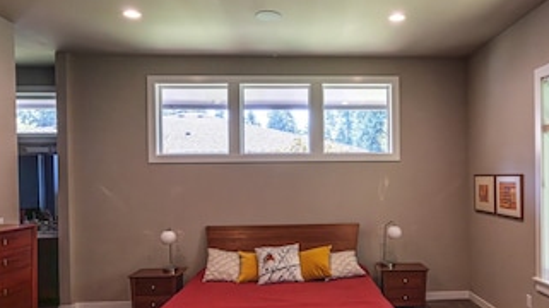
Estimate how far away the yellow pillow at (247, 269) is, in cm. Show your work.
Edges: (247, 251), (247, 282)
Real size: about 33.9 cm
Size in pixels = 282 - 251 = 31 px
Focal length: about 420 px
Depth = focal length * real size / size in pixels = 420 * 33.9 / 31 = 459.3 cm
